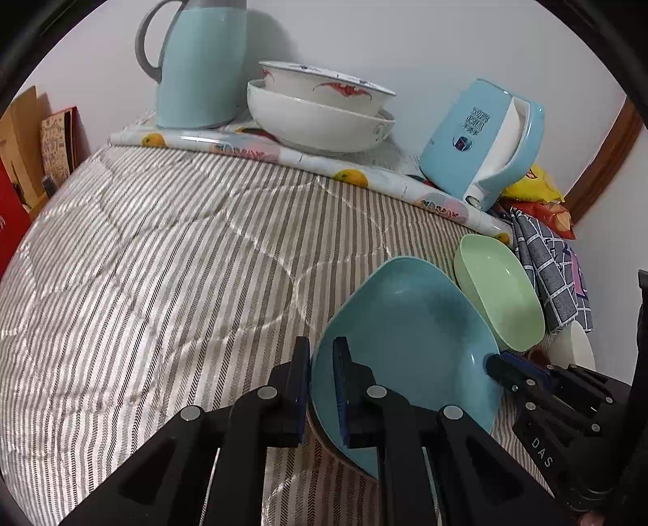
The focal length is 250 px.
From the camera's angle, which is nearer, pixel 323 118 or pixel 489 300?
pixel 323 118

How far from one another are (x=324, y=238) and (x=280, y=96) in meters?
0.15

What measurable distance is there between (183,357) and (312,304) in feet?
0.32

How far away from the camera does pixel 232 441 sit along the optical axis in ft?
0.18

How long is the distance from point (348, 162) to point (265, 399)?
258 mm

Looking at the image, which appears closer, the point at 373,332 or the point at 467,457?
the point at 467,457

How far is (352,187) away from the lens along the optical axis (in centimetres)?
26.8

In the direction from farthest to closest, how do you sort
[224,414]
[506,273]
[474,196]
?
[474,196] > [506,273] > [224,414]

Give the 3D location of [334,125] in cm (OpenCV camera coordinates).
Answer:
(1.4, -15.5, 21.3)

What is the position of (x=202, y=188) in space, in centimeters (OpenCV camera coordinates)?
(-11.5, -9.1, 21.2)

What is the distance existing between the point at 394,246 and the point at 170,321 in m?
0.20

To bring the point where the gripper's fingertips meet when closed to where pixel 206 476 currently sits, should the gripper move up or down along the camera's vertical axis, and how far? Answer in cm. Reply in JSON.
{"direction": "down", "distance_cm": 2.4}

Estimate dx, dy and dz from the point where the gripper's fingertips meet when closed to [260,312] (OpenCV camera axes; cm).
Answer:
(-4.0, -1.3, 3.4)

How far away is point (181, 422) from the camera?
59 millimetres

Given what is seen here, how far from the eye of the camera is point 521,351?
177 mm

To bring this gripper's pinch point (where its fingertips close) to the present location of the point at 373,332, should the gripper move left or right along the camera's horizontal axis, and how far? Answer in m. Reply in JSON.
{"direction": "right", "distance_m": 0.036}

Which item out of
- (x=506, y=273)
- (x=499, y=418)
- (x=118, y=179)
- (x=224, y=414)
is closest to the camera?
(x=224, y=414)

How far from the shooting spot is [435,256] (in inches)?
9.71

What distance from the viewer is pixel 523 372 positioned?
121 millimetres

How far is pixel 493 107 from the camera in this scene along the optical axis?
20.9 centimetres

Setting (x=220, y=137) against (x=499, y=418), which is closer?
(x=499, y=418)

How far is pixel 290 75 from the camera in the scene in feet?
0.61

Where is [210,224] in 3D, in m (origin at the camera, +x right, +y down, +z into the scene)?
(-0.092, -0.048, 0.192)

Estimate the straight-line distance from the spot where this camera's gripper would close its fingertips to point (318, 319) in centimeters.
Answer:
4.3

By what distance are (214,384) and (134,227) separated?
15.2cm

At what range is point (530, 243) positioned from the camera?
259 mm

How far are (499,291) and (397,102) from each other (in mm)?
346
